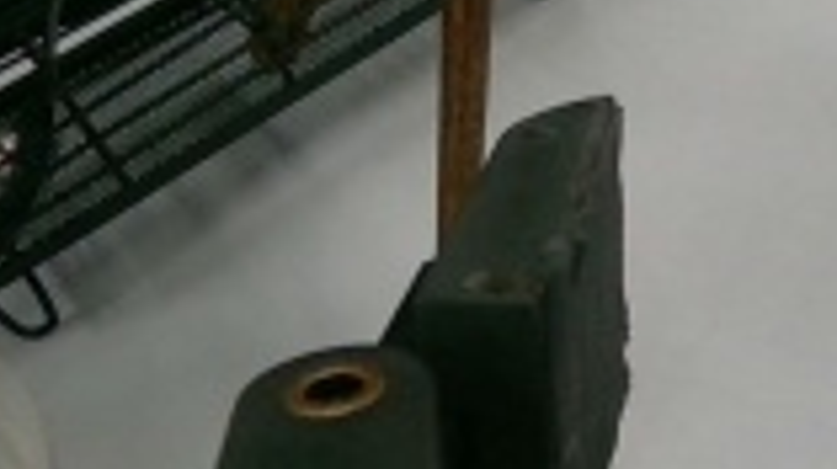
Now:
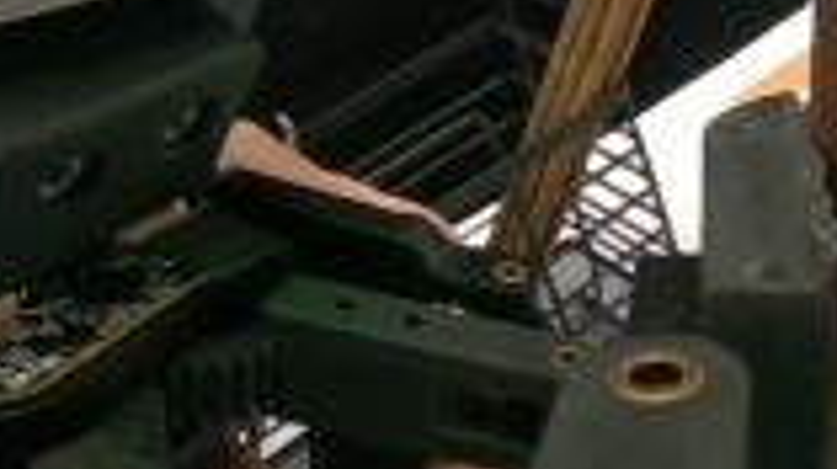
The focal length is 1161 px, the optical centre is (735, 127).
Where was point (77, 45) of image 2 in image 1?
out of view
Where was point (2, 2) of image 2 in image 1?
out of view
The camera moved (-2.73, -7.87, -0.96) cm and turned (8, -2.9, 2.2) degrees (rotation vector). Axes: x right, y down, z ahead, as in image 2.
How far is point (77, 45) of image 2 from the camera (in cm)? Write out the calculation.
Match in image 1: out of view, so can't triangulate
Depth ≈ 15.1 cm
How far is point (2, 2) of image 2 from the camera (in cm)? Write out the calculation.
Match in image 1: out of view, so can't triangulate
Depth ≈ 13.0 cm
